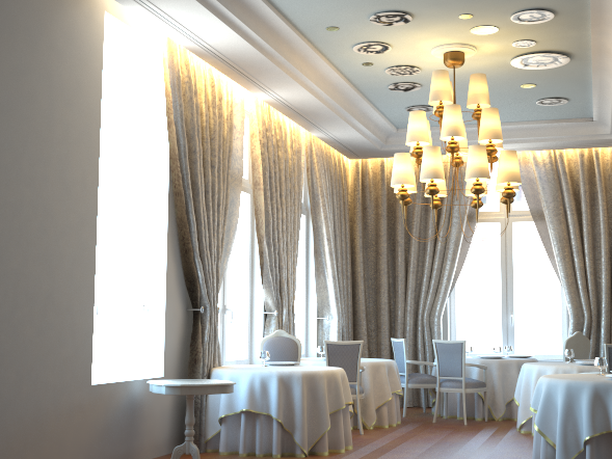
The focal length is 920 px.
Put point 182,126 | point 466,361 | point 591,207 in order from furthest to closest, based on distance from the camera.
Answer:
point 591,207 → point 466,361 → point 182,126

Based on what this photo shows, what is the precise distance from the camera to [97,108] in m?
8.04

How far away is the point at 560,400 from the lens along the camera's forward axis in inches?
316

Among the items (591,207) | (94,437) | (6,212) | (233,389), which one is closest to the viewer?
(6,212)

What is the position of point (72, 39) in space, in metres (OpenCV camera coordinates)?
(-1.95, -1.58, 7.68)

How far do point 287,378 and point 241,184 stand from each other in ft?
8.74

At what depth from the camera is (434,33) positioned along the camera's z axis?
31.4 ft

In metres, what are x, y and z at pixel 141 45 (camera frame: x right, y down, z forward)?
(-1.64, -1.85, 9.20)

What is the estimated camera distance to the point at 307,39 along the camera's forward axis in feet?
32.3

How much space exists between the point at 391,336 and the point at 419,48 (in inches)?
248

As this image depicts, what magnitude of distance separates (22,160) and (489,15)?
471 cm

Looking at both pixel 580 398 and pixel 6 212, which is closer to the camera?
pixel 6 212

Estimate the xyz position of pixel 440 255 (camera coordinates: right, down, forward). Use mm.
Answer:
(2150, 424, 14776)

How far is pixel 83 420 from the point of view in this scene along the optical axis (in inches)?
304

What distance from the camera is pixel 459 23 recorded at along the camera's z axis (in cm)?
925

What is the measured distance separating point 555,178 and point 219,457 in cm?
782

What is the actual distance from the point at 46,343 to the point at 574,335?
307 inches

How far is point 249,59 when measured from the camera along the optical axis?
968 centimetres

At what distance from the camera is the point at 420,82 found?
11516 millimetres

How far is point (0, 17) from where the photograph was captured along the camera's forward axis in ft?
22.1

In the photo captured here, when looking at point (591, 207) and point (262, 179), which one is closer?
point (262, 179)

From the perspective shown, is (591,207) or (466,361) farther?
(591,207)

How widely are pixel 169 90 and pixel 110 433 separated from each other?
338 cm
